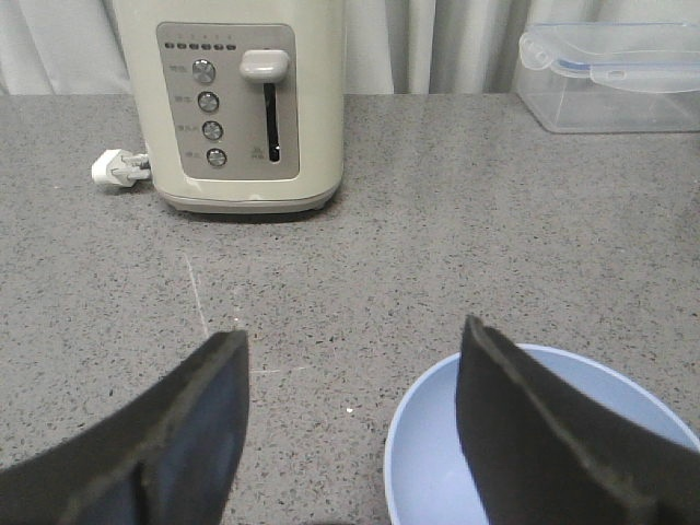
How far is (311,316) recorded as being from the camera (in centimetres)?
34.8

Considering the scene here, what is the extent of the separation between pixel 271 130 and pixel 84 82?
1.146 ft

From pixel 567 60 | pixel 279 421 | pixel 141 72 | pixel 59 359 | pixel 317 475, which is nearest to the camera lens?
pixel 317 475

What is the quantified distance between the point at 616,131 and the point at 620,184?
101mm

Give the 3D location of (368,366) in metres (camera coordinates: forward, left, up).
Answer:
(0.318, -0.010, -0.076)

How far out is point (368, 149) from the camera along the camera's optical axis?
525 mm

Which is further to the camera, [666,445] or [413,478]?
[413,478]

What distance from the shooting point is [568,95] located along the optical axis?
0.528m

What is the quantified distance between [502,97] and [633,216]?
0.788ft

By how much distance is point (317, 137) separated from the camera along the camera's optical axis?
0.382 meters

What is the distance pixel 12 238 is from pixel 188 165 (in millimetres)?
147

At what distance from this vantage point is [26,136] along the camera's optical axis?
529 mm

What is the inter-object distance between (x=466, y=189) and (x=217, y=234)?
216 mm

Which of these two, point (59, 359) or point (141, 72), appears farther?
point (141, 72)

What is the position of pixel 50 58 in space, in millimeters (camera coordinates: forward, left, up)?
(583, 323, 194)

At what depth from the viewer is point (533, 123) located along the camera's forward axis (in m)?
0.577

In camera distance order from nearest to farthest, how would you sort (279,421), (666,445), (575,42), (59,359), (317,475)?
(666,445), (317,475), (279,421), (59,359), (575,42)

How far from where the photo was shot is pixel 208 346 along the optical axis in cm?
10.3

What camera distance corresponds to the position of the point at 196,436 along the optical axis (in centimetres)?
8.4

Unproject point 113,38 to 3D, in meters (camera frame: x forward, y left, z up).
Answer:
(0.575, 0.253, 0.212)

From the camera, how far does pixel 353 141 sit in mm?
537

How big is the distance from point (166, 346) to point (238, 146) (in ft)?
0.466

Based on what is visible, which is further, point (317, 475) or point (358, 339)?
point (358, 339)
